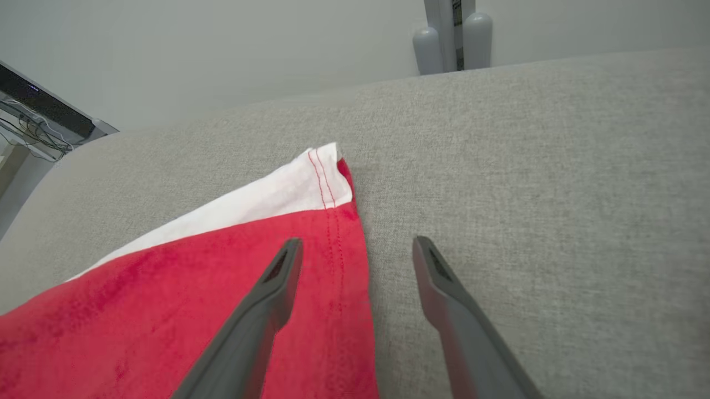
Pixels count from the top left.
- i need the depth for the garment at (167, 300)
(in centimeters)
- 15.6cm
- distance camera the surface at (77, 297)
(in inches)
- 6.6in
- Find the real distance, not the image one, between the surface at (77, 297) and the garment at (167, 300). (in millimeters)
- 70mm
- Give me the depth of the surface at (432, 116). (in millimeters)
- 170mm
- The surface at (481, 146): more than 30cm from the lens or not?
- no
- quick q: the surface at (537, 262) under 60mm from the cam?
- no
